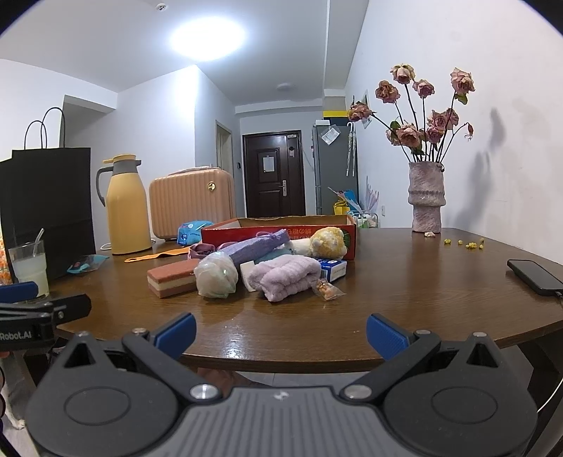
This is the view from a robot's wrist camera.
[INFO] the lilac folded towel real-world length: 10 cm
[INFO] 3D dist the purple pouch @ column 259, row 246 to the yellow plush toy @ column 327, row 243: 11 cm
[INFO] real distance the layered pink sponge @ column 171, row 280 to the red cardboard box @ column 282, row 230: 19 cm
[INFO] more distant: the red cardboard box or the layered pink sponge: the red cardboard box
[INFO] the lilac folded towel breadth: 6 cm
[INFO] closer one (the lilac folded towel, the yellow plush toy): the lilac folded towel
